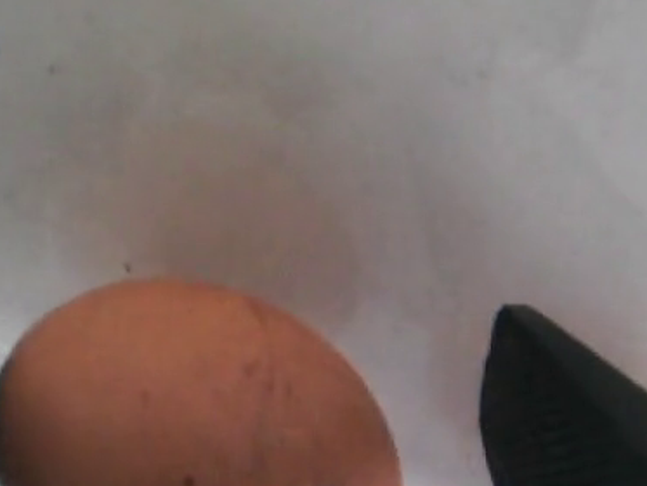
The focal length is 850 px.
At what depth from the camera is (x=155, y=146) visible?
125 mm

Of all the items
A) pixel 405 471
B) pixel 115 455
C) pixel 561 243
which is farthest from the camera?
pixel 405 471

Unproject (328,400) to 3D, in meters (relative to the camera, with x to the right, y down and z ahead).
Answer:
(0.000, 0.019, 0.107)

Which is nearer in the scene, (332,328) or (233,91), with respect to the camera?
(233,91)

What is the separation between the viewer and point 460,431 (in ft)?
0.38

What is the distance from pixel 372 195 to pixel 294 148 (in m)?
0.01

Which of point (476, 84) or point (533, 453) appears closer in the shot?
point (533, 453)

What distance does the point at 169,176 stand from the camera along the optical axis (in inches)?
5.03

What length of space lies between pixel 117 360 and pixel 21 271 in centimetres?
4.1

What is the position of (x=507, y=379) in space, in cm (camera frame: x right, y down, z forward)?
(2.0, 1.5, 10.0)

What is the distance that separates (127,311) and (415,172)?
0.163 ft

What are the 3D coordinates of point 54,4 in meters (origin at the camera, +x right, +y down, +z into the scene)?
(-0.036, -0.032, 0.111)

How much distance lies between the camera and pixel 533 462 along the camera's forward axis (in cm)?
9.9

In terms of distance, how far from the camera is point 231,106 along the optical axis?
0.12 metres

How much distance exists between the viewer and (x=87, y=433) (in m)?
0.10

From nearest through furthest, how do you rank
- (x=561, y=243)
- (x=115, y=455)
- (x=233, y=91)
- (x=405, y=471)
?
(x=115, y=455), (x=233, y=91), (x=561, y=243), (x=405, y=471)

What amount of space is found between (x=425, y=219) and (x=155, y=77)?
48 millimetres

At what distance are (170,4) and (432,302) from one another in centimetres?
6.6

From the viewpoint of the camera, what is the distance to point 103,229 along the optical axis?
0.13m

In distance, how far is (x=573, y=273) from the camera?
146 mm

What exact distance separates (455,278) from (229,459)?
0.06m

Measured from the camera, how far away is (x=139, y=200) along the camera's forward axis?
0.425 feet

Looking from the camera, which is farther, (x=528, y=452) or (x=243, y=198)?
(x=243, y=198)
